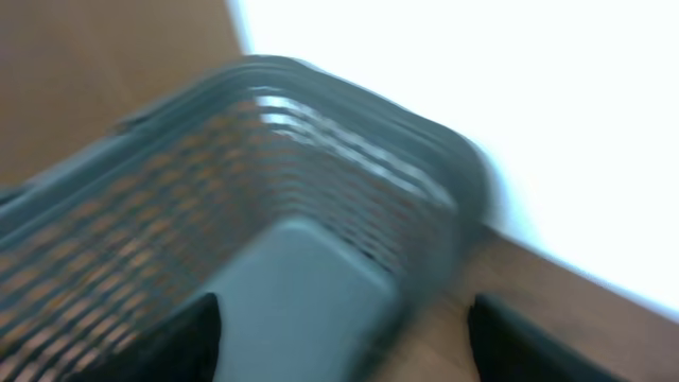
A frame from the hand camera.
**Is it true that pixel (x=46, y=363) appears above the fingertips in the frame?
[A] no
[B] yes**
[A]

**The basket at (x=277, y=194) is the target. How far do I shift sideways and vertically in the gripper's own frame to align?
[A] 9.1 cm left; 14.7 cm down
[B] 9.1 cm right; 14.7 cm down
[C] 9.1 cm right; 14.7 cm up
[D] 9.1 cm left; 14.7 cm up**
[A]

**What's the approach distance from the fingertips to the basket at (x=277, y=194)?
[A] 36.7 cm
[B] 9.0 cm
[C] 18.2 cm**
[A]

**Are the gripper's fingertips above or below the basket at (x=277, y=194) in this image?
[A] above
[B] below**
[B]

